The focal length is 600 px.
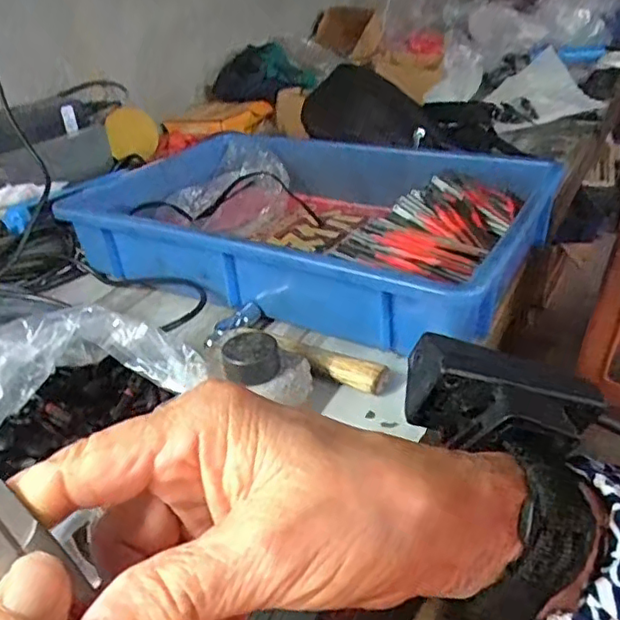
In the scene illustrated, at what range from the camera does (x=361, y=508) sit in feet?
0.520

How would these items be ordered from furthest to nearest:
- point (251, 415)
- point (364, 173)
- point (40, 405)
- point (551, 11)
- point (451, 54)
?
point (551, 11) → point (451, 54) → point (364, 173) → point (40, 405) → point (251, 415)

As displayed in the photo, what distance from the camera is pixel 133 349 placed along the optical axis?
420 mm

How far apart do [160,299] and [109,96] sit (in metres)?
0.427

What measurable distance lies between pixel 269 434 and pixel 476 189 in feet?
1.649

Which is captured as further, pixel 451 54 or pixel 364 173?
pixel 451 54

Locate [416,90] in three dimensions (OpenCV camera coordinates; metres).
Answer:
(0.203, -0.418, 1.148)

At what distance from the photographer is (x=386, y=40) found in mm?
1316

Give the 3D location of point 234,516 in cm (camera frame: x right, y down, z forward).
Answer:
(-2.0, 5.4, 15.9)

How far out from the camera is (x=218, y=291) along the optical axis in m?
0.545

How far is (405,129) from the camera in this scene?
32.59 inches

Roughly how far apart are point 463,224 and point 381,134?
38.6cm

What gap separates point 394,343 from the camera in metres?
0.466

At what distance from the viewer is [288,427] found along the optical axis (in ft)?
0.556

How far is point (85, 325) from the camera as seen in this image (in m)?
0.411

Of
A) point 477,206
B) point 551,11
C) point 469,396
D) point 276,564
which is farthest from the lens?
point 551,11

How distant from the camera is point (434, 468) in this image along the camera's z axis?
6.88 inches

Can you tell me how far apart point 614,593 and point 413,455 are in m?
0.081

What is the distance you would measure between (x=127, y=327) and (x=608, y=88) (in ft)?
4.446

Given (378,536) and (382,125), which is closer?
(378,536)

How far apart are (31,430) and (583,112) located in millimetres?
1011

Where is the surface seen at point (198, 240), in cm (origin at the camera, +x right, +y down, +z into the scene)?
(-9.5, -5.9, 51.2)

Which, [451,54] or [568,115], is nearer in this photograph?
[568,115]
